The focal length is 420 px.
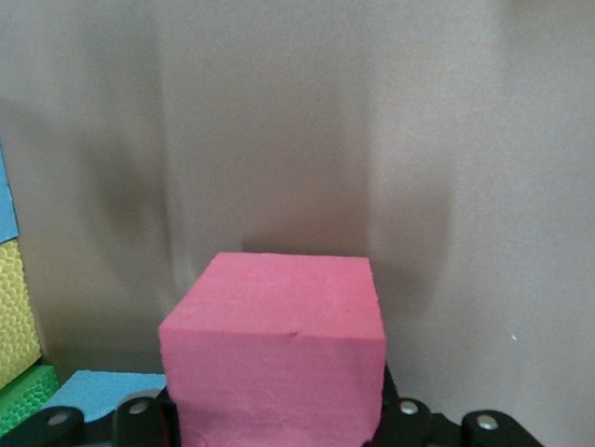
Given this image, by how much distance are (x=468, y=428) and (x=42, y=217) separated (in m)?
0.179

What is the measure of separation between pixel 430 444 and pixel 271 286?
6.3 centimetres

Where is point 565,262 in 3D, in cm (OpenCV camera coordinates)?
(10.2, 1.5, 15.4)

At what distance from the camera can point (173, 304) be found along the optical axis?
18.4cm

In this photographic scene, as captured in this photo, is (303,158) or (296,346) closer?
(296,346)

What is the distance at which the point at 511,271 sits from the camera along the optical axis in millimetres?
158

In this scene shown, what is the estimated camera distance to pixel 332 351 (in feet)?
0.349

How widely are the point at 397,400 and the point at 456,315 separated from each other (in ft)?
0.204

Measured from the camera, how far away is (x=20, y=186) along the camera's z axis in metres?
0.177

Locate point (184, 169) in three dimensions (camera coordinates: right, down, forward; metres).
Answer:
(-0.044, -0.021, 0.164)

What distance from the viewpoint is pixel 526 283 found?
0.519 ft

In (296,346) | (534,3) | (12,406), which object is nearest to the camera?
(296,346)

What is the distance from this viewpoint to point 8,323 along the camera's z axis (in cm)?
18.2

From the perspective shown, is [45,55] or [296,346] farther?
[45,55]

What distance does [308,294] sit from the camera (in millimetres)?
127

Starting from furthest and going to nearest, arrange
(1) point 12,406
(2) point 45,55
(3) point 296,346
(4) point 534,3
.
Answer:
(1) point 12,406 > (2) point 45,55 > (4) point 534,3 > (3) point 296,346

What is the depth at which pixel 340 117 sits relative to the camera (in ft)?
0.492

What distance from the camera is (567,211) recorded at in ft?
0.485

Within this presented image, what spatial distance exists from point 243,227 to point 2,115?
10.5 cm

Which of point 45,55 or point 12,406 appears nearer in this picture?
point 45,55

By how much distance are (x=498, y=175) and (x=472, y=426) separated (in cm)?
8.7

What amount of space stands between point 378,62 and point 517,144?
0.057 m

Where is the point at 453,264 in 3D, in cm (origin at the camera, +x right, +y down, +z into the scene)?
(6.1, 1.6, 16.0)
